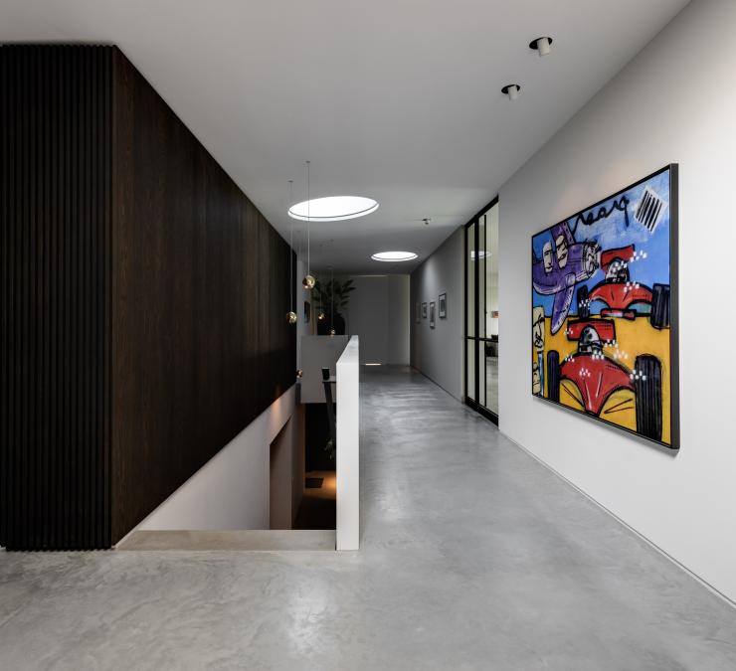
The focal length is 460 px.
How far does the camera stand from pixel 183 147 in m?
3.49

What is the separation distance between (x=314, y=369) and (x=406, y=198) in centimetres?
466

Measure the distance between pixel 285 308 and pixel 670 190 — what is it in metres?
6.71

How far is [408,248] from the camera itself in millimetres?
9031

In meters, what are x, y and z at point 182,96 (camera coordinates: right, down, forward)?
(-1.26, -1.62, 3.09)

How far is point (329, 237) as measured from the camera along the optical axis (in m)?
7.85

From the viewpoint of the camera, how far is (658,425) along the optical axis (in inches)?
92.9

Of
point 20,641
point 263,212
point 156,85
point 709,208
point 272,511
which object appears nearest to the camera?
point 20,641

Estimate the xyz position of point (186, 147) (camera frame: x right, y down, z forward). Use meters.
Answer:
(-1.41, -1.46, 3.55)

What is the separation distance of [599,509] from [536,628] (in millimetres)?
1420

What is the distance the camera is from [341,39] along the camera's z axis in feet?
8.02

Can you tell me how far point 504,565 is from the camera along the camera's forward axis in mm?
2299

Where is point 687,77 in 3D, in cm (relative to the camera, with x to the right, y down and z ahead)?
(155, -125, 221)

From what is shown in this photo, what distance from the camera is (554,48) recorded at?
2.52 metres

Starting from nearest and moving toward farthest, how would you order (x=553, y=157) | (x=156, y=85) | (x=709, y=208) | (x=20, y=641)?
(x=20, y=641) → (x=709, y=208) → (x=156, y=85) → (x=553, y=157)

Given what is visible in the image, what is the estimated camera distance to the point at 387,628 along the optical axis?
5.91 feet

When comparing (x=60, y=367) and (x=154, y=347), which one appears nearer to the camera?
(x=60, y=367)

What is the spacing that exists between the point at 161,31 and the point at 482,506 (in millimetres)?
3366

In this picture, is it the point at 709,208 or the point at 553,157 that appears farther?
the point at 553,157

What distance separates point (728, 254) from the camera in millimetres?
1969

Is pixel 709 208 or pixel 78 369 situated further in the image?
pixel 78 369

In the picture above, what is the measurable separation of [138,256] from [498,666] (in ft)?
8.97

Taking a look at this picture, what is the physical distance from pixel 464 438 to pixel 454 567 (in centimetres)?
263
